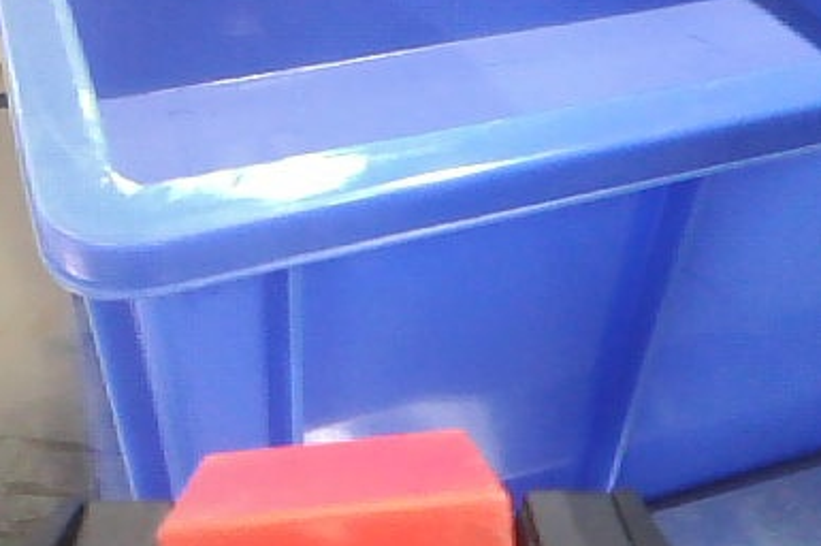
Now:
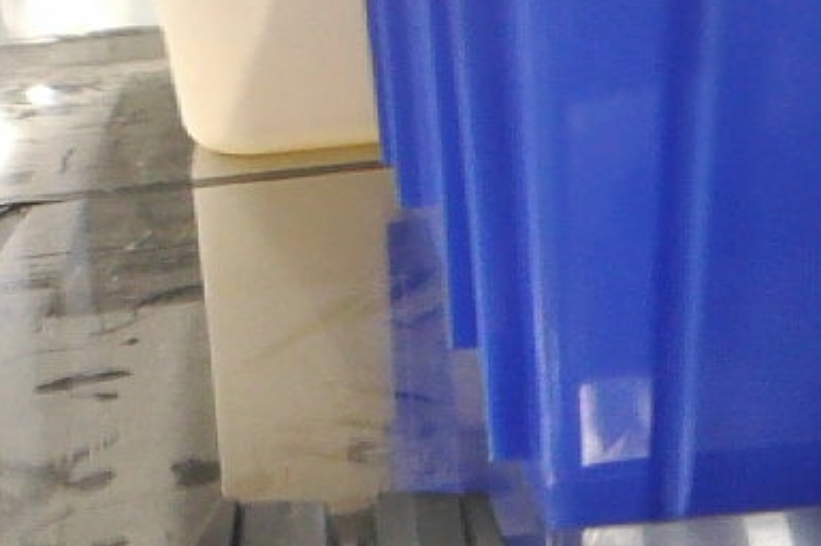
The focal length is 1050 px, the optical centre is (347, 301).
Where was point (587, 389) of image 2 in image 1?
hidden
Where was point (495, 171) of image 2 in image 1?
[132, 378]
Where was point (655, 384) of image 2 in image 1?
hidden
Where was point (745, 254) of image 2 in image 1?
hidden
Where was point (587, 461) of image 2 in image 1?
out of view
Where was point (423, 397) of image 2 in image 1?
[91, 449]
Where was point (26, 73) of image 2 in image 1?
out of view
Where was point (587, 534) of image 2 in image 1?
out of view
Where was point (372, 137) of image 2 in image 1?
hidden
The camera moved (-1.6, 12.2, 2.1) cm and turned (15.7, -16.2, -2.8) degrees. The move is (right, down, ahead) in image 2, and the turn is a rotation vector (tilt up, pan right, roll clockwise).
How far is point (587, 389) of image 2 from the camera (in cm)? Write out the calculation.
Same point in image 1: hidden, so can't triangulate
Depth by eye: about 24.0 cm
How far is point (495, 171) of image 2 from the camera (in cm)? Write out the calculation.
Same point in image 1: (132, 378)
Lens distortion: small
Corrected for the turn = (132, 378) rotated by (-15.7, 16.2, 2.8) degrees = (419, 675)
Disparity in y = 675 - 171 = 504 px
Pixels from centre = 675 - 301 = 374 px
Depth = (focal length * move down - pixels from centre * move ahead) / disparity = (1050 * 12.2 - 374 * 2.1) / 504 = (12810 - 785.4) / 504 = 12024.6 / 504 = 23.9 cm
